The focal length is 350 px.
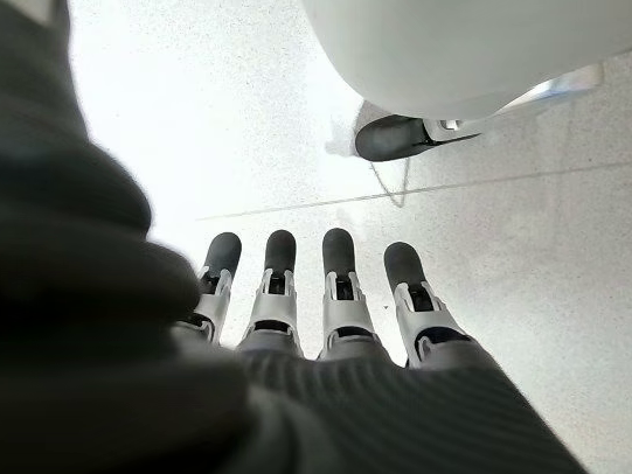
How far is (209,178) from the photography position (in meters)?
0.51

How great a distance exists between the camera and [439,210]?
48.0 cm

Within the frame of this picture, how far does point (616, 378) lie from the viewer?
19.73 inches

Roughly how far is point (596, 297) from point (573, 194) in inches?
5.56

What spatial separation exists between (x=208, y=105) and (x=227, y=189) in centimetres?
12.5

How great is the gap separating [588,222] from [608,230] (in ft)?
0.09

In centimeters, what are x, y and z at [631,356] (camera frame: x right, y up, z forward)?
(41.9, -16.0, 49.7)

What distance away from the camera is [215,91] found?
493 millimetres

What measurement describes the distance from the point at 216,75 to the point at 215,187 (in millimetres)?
159

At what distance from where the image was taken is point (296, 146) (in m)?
0.50

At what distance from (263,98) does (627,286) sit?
0.54 m

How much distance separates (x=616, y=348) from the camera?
1.628 feet

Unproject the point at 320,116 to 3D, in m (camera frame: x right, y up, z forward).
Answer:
(0.005, 0.168, 0.488)

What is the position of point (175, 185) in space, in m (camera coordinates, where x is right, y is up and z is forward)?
(-0.217, 0.081, 0.517)

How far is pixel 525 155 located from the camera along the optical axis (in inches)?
18.05

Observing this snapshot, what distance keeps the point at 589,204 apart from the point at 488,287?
0.507ft

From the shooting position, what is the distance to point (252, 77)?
48.6cm

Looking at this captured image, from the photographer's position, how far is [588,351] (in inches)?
19.58
